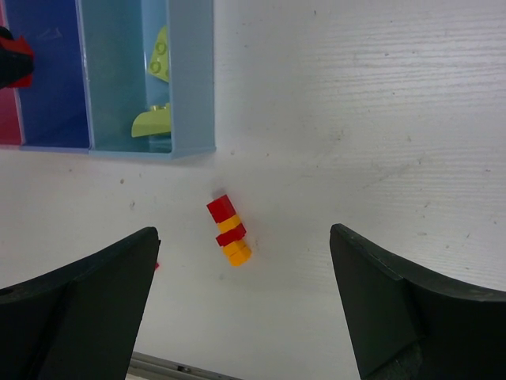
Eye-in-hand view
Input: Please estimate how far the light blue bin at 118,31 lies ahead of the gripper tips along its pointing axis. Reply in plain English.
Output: Looking down the gripper's axis, the fingertips are behind the light blue bin at 118,31 by 185 millimetres.
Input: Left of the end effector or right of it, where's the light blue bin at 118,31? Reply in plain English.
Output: In the photo, the light blue bin at 118,31 is found to the left of the gripper.
